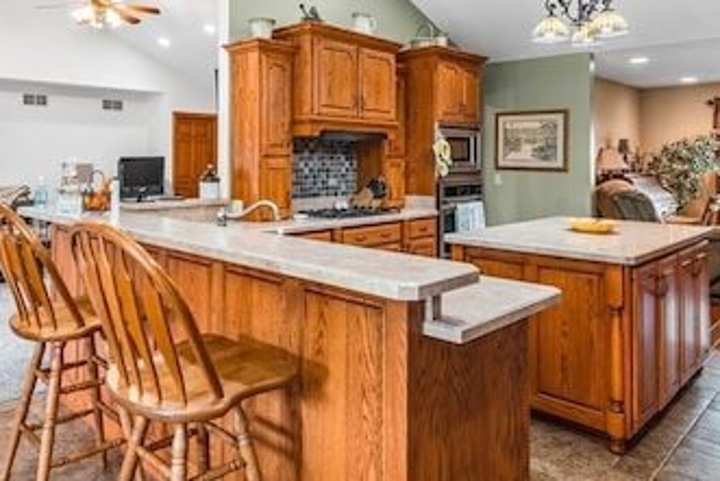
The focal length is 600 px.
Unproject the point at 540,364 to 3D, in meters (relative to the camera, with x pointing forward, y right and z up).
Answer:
(3.10, 0.85, -0.57)

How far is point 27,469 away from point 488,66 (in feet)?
19.8

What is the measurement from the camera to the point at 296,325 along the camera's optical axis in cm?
176

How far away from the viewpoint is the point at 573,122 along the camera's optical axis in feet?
20.9

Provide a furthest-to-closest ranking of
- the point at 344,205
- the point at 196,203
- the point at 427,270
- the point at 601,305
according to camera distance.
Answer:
the point at 344,205 > the point at 196,203 > the point at 601,305 > the point at 427,270

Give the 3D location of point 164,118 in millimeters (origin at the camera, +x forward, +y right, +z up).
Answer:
(8967, -3116, 1941)

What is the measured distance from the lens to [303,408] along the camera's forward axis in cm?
178

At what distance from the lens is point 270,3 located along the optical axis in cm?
474

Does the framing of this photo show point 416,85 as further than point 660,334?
Yes

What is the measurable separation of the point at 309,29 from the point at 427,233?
2.11 meters

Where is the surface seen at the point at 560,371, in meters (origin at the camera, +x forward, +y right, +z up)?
(3.04, 0.92, -0.59)

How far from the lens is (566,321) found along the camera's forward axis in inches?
117

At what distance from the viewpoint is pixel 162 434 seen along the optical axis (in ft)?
7.84

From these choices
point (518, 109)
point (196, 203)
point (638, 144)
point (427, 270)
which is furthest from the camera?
point (638, 144)

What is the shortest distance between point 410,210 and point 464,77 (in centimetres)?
153

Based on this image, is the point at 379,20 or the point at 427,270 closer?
the point at 427,270

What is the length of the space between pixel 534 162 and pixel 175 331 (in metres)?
5.31

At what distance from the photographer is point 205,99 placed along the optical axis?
368 inches

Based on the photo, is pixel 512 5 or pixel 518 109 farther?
pixel 518 109

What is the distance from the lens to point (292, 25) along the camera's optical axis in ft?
15.2

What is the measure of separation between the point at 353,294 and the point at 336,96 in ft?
11.3

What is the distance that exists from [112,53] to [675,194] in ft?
27.1

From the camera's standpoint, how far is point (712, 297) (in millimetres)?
5880
